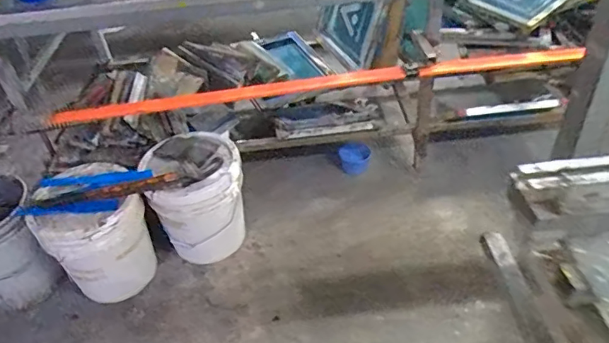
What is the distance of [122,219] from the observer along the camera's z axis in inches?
55.65

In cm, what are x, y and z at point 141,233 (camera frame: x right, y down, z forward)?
(-46.7, 17.8, 143.5)

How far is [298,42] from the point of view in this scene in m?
2.383

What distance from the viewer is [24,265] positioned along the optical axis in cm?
143.6

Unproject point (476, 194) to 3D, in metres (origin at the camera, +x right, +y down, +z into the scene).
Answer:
(0.656, 0.088, 1.906)

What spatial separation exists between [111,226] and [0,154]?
95.4 cm

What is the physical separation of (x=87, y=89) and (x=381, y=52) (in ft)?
3.656

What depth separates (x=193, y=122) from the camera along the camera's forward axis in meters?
1.825

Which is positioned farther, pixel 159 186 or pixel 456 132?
pixel 456 132

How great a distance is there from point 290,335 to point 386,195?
0.628 meters

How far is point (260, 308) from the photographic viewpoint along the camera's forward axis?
5.066ft

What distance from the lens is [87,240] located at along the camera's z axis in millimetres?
1376

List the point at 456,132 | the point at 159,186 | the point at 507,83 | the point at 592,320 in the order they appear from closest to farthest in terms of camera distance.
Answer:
the point at 592,320, the point at 159,186, the point at 456,132, the point at 507,83

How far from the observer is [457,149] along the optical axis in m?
1.896

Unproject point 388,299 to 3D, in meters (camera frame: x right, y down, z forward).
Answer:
(0.260, 0.399, 1.558)

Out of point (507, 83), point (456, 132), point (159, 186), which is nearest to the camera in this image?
point (159, 186)

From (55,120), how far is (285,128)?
2.459 feet

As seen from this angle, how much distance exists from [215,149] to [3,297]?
0.758 meters

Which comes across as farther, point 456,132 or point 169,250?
point 456,132

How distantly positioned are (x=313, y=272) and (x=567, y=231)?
3.304 feet

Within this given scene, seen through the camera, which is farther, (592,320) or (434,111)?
(434,111)

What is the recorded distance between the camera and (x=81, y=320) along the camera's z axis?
1.496 metres

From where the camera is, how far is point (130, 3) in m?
1.240
